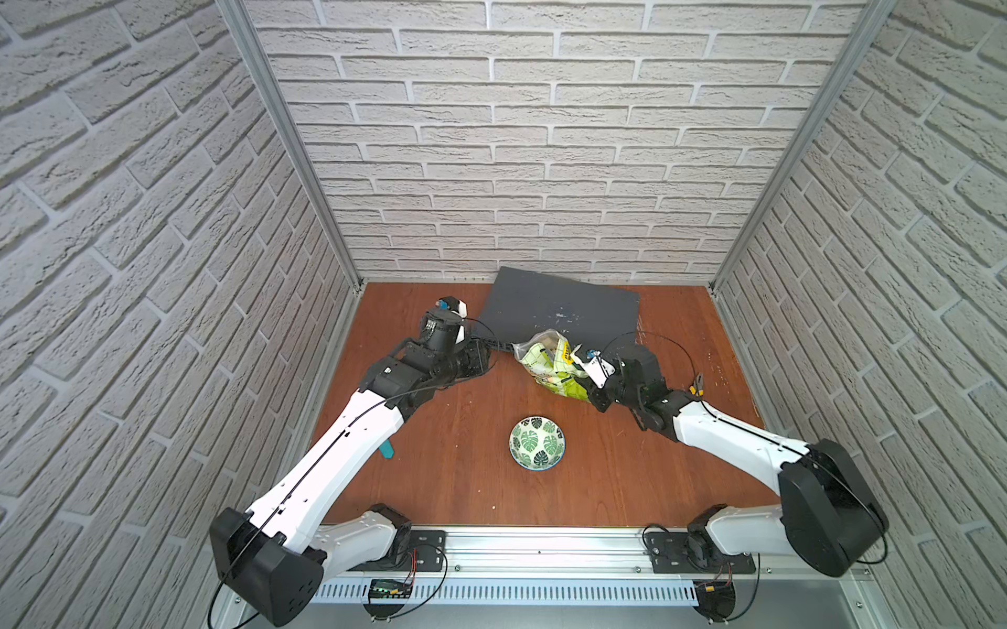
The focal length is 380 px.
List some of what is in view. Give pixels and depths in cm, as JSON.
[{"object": "green leaf pattern bowl", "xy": [537, 443], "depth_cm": 89.0}]
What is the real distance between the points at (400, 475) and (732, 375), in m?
0.88
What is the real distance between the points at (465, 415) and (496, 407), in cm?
8.1
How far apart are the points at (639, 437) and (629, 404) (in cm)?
23.8
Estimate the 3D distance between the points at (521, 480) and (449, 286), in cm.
64.5
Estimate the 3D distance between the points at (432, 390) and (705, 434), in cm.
40.9
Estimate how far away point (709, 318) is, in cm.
114.8
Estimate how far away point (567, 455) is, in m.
0.88
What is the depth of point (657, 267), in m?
1.23
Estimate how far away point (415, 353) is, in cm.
55.7
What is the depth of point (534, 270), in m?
1.23
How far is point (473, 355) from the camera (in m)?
0.66
